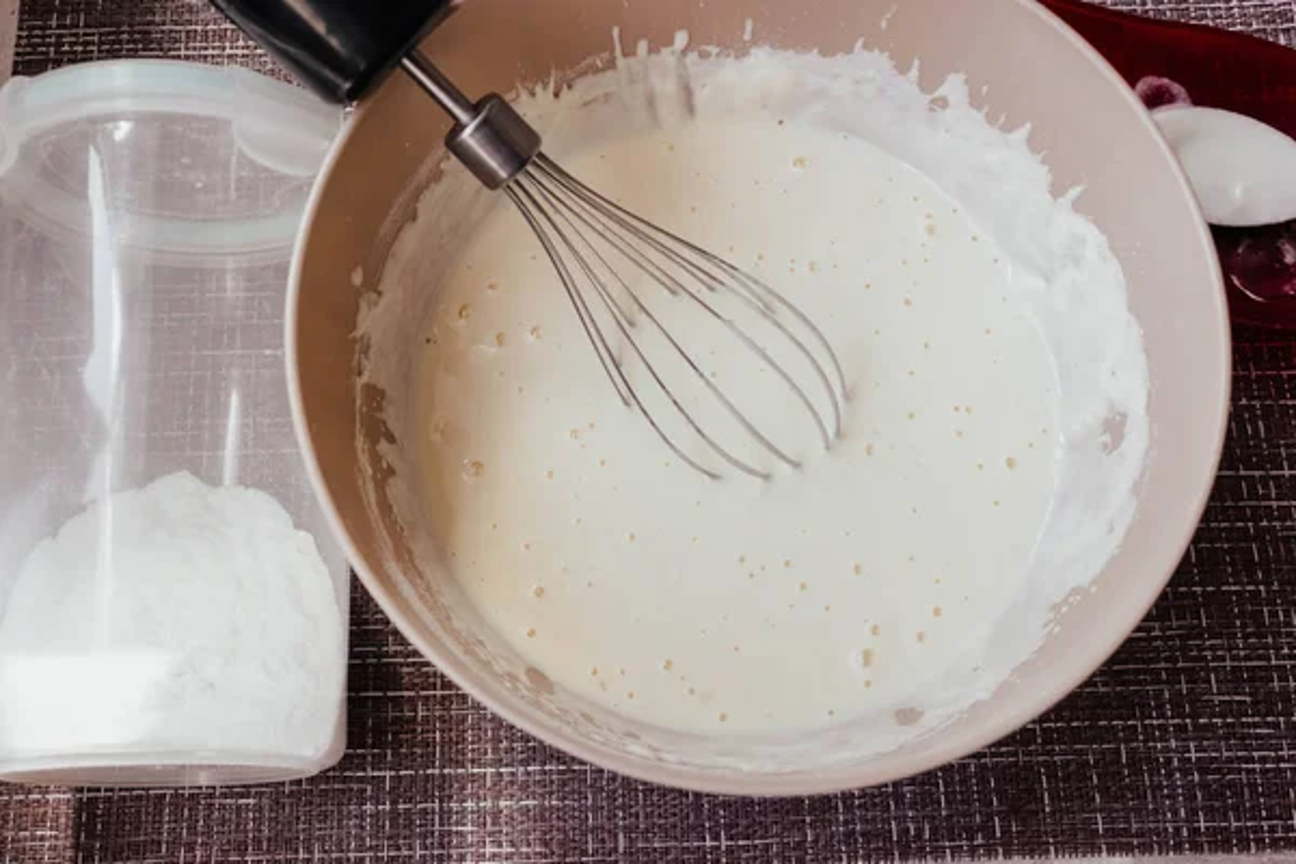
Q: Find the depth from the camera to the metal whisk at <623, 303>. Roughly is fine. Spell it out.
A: Forty-two centimetres.
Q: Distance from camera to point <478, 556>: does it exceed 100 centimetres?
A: No.
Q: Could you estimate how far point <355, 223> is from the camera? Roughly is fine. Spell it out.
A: Thirty-eight centimetres.
